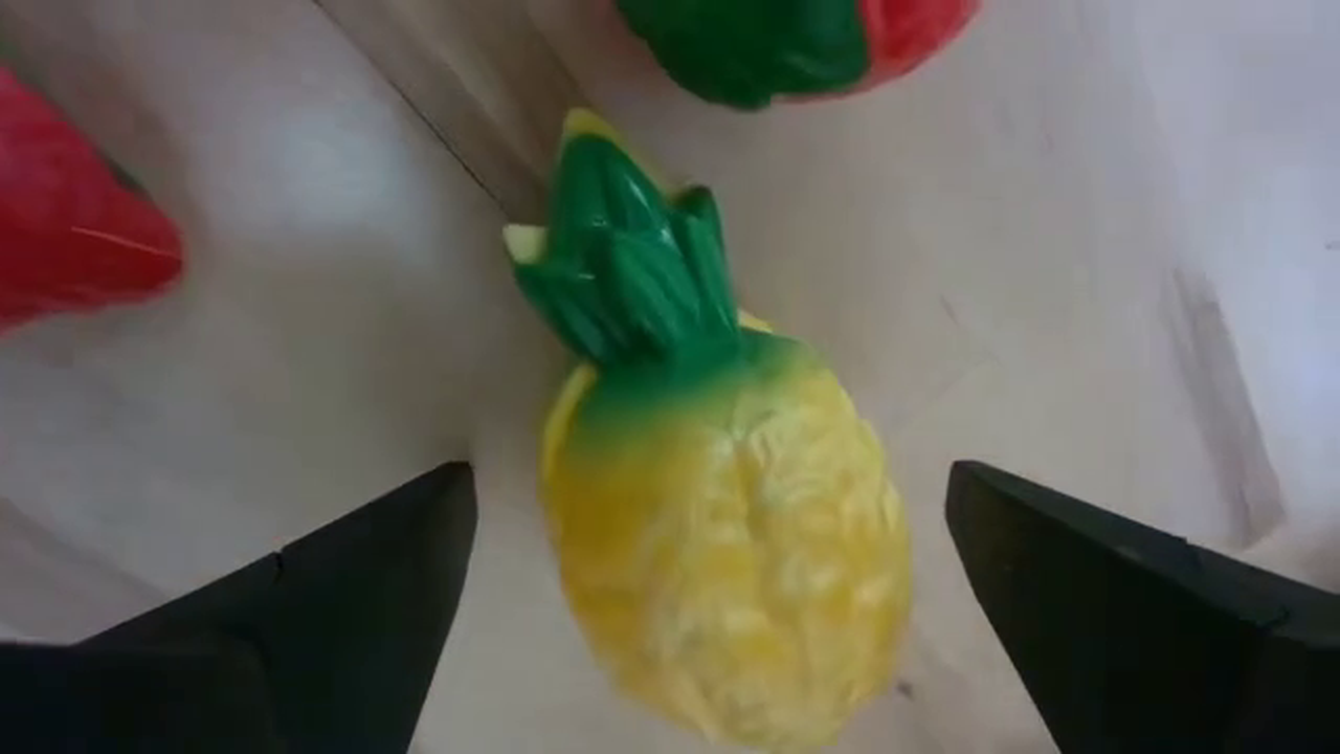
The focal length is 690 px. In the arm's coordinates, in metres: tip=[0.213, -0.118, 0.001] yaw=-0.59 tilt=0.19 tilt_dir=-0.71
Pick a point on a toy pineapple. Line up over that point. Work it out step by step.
Toy pineapple: pixel (721, 533)
Going straight down, the gripper lands at: (732, 491)
Error right in the picture ≈ -0.011 m
Error up in the picture ≈ 0.014 m (as if seen from straight overhead; perspective puts the point's pixel below the landing spot)
Picture right, in the arm's axes = (cos(yaw), sin(yaw)) = (cos(-0.59), sin(-0.59)) = (0.831, -0.556)
Picture up, in the arm's axes = (-sin(yaw), cos(yaw)) = (0.556, 0.831)
Move = error right * picture right + error up * picture up = -0.011 * (0.831, -0.556) + 0.014 * (0.556, 0.831) = (-0.001, 0.018) m
Target = tip + move = (0.213, -0.118) + (-0.001, 0.018) = (0.212, -0.100) m
Distance to move = sqrt((-0.001)^2 + 0.018^2) = 0.018 m
Lined up already (within 0.02 m)? 0.018 < 0.02, so yes
